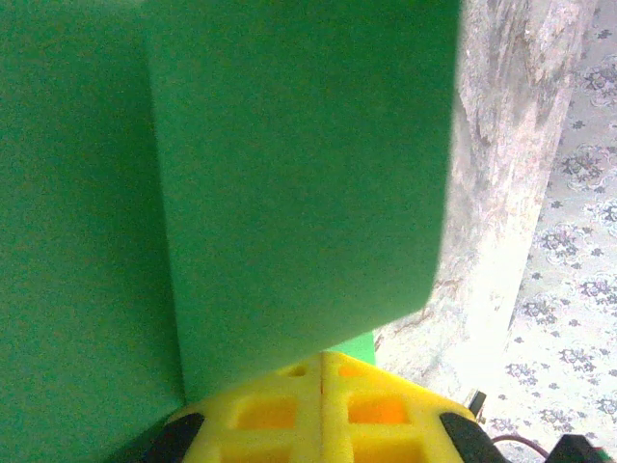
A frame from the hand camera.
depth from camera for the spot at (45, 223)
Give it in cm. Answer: 4.2 cm
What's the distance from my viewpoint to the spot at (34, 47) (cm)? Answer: 3.7 cm
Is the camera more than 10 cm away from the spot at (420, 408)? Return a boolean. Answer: False
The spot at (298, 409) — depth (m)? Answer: 0.065 m
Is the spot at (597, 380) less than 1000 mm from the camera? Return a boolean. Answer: True
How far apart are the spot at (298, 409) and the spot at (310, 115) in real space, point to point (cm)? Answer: 5.2 cm
